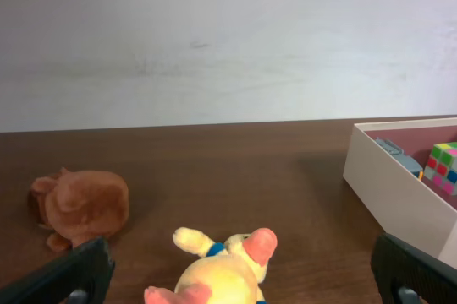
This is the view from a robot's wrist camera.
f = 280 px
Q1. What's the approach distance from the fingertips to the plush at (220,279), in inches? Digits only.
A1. 2.8

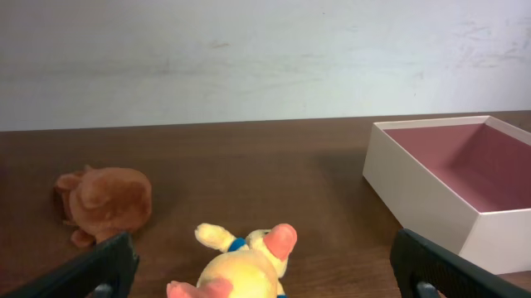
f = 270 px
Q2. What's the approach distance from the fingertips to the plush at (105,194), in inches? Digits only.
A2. 6.5

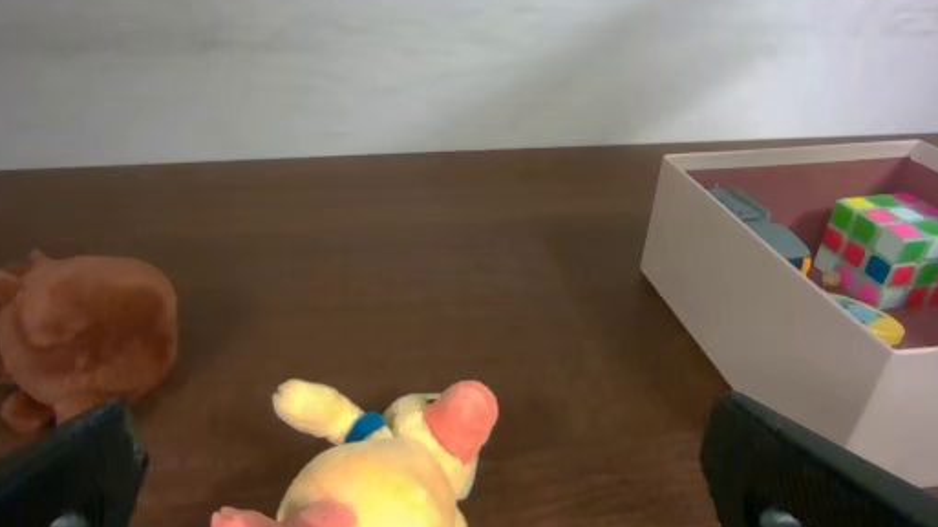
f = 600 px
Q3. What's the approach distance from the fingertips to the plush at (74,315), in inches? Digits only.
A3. 6.5

